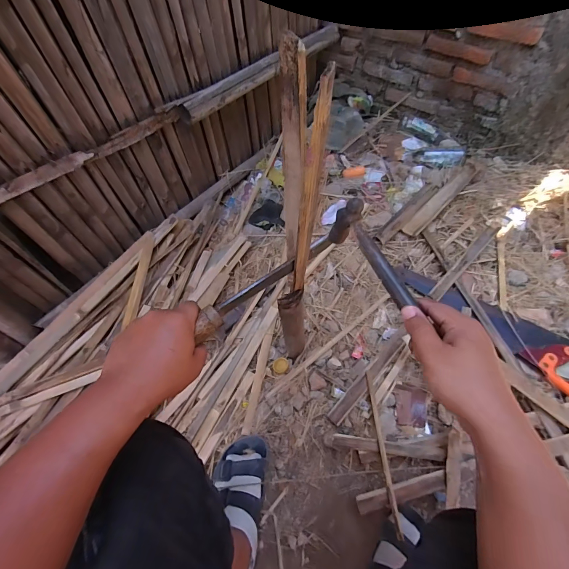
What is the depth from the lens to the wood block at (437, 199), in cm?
104.8
